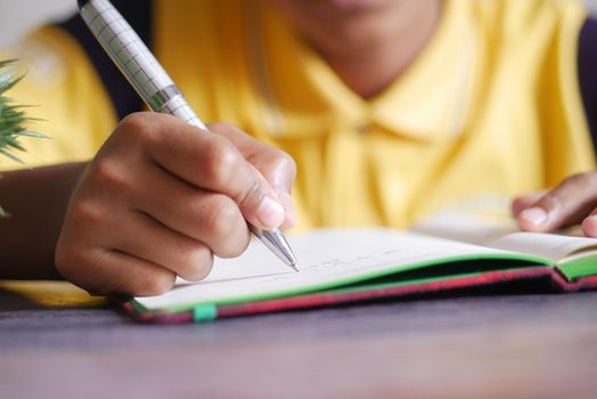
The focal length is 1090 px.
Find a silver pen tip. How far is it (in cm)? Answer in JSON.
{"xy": [279, 246], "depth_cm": 39.4}
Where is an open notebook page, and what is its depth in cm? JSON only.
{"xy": [313, 263], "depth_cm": 40.6}
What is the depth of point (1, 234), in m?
0.47
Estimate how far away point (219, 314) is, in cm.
34.6
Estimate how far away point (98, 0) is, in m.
0.43
